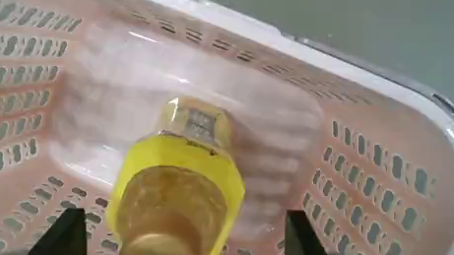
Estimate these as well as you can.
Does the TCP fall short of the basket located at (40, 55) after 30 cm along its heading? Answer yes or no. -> no
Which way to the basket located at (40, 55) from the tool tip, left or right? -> left
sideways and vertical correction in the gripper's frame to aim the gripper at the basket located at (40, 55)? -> left: 119 mm, up: 63 mm
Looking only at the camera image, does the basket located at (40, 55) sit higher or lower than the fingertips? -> higher
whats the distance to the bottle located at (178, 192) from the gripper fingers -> 11 mm
